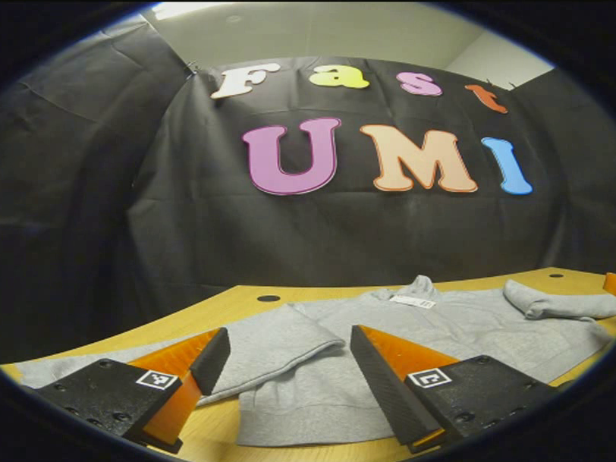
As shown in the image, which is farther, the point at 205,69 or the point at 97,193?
the point at 205,69

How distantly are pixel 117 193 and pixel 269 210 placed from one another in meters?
0.508

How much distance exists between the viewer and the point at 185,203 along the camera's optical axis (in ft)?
2.390

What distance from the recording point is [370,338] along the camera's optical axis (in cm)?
11.9

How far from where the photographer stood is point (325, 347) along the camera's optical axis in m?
0.255

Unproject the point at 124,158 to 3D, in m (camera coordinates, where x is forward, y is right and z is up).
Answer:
(0.591, -0.592, 0.281)

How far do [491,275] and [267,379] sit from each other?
706 millimetres

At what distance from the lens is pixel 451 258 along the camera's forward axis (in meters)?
0.619

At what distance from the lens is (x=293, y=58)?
2.568 feet

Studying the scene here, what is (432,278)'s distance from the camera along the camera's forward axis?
0.632 meters

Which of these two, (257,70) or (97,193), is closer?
(97,193)

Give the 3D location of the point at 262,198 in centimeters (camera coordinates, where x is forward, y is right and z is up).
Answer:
(72.7, -13.8, 11.4)

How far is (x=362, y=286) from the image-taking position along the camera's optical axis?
2.284 feet

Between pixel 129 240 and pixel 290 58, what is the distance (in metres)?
1.032

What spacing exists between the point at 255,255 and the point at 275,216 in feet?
0.488

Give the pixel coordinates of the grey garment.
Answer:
[414, 333]

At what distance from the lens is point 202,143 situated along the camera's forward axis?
73.7cm
